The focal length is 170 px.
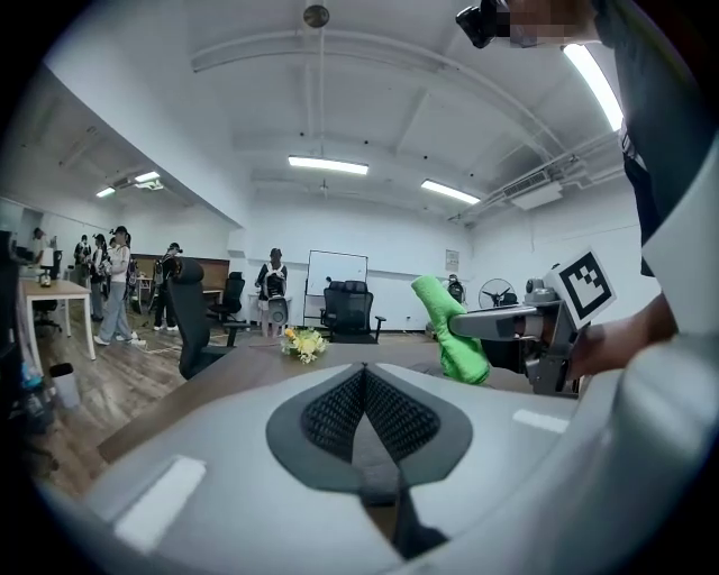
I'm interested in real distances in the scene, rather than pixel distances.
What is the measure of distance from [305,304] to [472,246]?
4575mm

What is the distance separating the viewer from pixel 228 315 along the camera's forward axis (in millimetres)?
2951

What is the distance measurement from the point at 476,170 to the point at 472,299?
3123mm

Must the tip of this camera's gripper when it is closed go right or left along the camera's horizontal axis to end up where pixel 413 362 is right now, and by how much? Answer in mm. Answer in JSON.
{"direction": "right", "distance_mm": 209}

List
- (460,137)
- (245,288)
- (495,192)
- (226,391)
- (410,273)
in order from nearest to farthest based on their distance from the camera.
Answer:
1. (226,391)
2. (460,137)
3. (495,192)
4. (245,288)
5. (410,273)

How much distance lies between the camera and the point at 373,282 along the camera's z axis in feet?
12.584

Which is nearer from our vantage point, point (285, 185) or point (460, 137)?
point (460, 137)

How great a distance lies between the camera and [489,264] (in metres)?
3.634

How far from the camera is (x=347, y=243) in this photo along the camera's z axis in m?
3.676

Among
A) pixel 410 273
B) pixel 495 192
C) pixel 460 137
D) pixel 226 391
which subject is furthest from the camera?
pixel 410 273

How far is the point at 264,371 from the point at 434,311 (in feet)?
1.826

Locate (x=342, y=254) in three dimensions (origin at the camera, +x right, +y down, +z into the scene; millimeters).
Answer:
(-419, -574, 3377)

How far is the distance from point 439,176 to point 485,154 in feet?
3.088

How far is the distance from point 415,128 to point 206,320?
135.39 inches

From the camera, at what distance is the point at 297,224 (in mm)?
3461

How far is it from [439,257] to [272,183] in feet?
14.061

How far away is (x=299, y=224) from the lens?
3.472 m

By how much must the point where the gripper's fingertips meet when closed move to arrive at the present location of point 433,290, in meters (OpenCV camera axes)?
(0.080, -0.044, 0.094)

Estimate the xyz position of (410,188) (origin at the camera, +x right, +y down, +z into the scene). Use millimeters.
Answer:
(1026, -2039, 3304)

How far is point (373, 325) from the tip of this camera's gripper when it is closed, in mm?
3827

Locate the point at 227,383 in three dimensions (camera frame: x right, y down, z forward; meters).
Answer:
(-0.379, 0.284, 0.359)

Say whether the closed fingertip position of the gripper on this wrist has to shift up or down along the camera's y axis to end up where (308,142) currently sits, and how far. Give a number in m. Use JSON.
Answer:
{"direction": "up", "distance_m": 2.369}

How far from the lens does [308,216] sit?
11.510ft

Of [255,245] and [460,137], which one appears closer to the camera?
[460,137]

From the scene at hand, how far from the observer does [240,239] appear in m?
3.076

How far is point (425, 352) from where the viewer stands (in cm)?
78.5

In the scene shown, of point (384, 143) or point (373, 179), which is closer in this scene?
point (384, 143)
